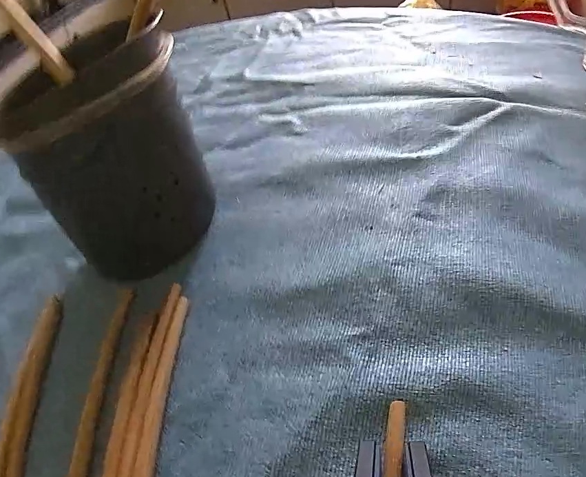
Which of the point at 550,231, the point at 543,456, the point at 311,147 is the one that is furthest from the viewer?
the point at 311,147

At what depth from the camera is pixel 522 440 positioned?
4.20 inches

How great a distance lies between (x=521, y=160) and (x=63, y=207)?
0.712 feet

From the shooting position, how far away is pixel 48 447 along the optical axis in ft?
0.475

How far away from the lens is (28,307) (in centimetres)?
20.6

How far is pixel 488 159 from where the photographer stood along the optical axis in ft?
0.657

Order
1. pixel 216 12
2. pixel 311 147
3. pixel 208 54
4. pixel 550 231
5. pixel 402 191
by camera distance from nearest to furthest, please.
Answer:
pixel 550 231 < pixel 402 191 < pixel 311 147 < pixel 208 54 < pixel 216 12

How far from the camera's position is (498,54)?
0.965 feet

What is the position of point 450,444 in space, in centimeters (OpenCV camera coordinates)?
(4.8, 6.3, 11.2)

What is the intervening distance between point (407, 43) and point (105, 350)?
314mm

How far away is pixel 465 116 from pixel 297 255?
0.137 meters

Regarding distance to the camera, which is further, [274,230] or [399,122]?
[399,122]

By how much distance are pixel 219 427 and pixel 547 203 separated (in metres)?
0.171

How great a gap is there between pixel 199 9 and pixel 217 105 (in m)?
1.350

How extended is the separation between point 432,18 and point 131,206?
1.139 feet

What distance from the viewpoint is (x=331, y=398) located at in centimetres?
13.2

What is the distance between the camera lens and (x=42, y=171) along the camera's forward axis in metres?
0.144

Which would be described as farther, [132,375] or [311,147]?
[311,147]

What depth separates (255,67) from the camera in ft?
1.097

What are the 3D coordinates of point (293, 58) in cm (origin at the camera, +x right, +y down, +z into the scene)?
(-0.6, -15.2, 33.4)

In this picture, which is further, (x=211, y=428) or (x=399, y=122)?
(x=399, y=122)

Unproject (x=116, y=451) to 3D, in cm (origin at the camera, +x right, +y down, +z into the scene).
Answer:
(-6.9, 7.1, 13.2)

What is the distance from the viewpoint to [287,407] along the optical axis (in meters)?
0.134
